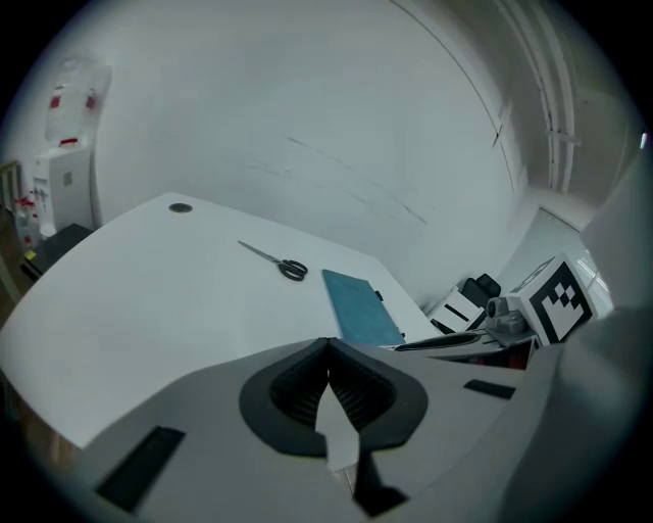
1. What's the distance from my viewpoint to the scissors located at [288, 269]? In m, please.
0.324
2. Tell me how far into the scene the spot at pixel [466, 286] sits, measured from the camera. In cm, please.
147.2
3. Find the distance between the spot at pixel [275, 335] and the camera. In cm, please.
19.5
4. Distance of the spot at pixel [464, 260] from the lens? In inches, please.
52.1
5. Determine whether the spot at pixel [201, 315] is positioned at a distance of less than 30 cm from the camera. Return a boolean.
True
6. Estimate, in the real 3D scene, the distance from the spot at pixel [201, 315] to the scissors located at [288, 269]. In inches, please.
7.4
